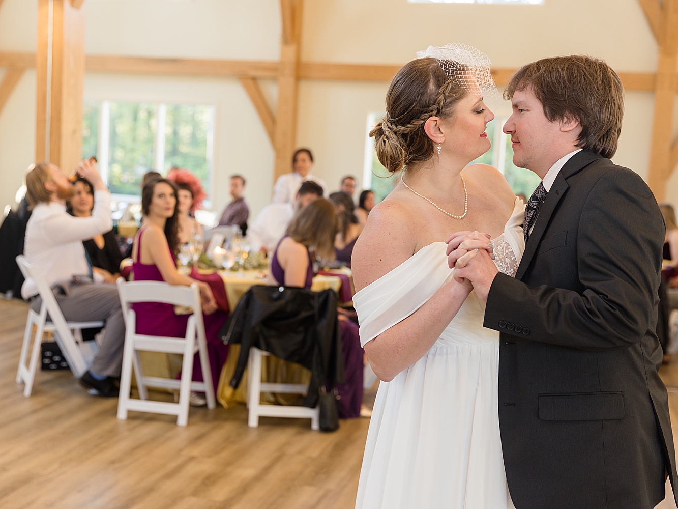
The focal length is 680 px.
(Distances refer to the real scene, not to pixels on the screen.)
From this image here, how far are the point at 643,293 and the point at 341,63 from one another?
10277 mm

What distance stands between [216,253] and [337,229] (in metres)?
1.08

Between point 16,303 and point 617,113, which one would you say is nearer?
point 617,113

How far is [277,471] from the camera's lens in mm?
3501

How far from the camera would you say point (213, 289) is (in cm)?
447

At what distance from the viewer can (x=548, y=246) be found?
1.35m

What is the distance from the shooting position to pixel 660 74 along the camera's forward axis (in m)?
9.89

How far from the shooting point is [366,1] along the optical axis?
1086 centimetres

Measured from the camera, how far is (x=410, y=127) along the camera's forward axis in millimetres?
1621

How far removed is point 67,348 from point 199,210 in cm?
754

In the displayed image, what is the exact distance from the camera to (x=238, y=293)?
4481 millimetres

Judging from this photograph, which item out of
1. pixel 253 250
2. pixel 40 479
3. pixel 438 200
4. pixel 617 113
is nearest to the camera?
pixel 617 113

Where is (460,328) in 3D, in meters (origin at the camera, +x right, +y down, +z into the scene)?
(0.28, 0.17, 1.59)

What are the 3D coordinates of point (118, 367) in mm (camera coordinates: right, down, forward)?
(-1478, 758, 4508)

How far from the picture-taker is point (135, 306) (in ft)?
13.9

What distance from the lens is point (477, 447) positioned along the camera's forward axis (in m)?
1.50

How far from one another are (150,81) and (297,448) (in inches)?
380

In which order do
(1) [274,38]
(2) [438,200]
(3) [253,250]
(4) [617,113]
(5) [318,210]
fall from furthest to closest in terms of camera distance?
(1) [274,38] > (3) [253,250] > (5) [318,210] > (2) [438,200] > (4) [617,113]

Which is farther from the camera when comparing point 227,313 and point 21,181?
point 21,181

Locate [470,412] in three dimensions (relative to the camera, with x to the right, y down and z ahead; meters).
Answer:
(0.30, 0.36, 1.54)

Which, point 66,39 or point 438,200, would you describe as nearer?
point 438,200

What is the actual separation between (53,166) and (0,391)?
1.65 meters

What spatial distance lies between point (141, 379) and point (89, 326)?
2.17 feet
